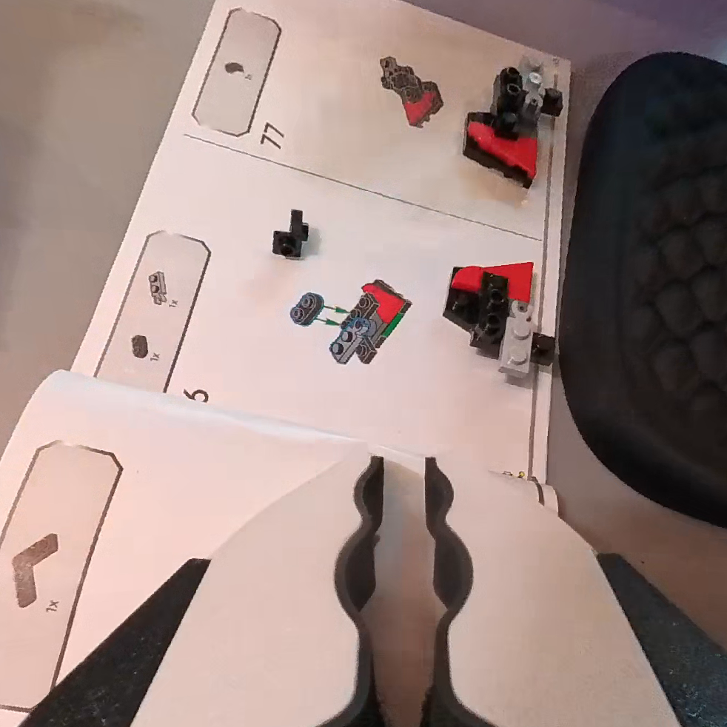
### I wonder if the surface at x=143, y=540 is further away from the camera than the surface at x=661, y=84. Write 1 for yes and 0 for no.
0

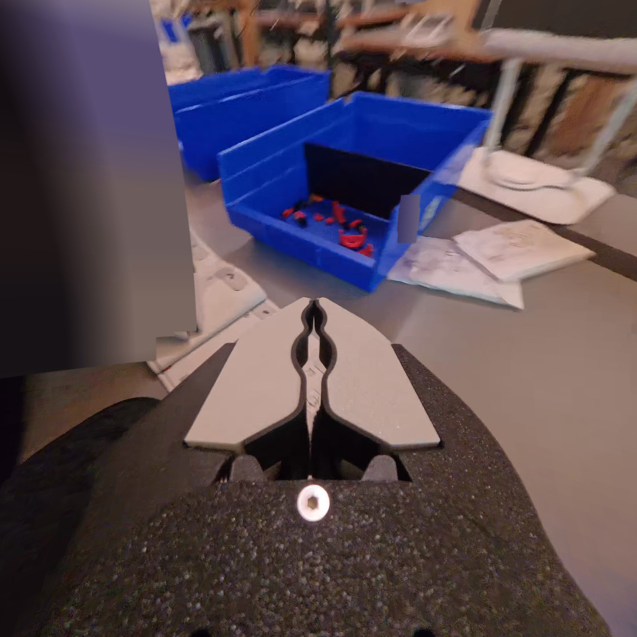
### I wonder if the surface at x=361, y=426 is further away from the camera than the blue bin @ x=296, y=238. Write 1 for yes and 0 for no.
0

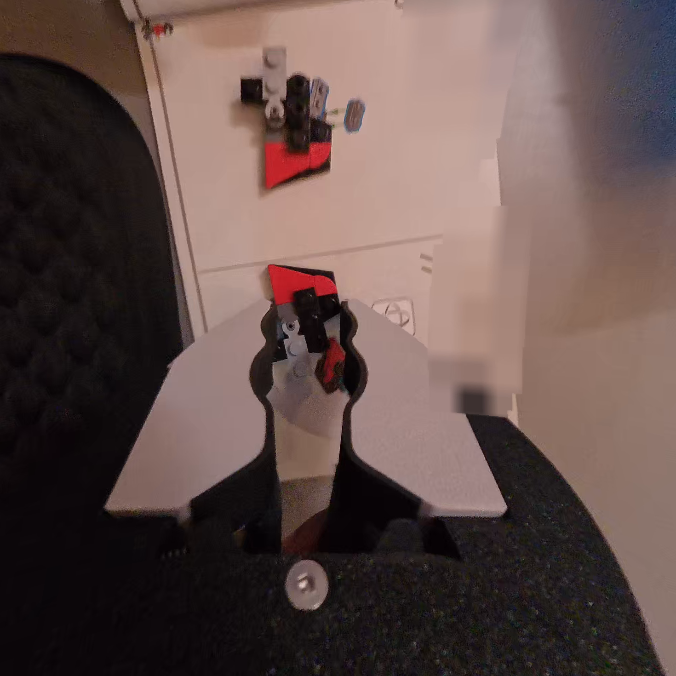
### I wonder if the open instruction booklet @ x=374, y=198 is further away from the camera than the surface at x=279, y=610. Write 1 for yes and 0 for no.
1

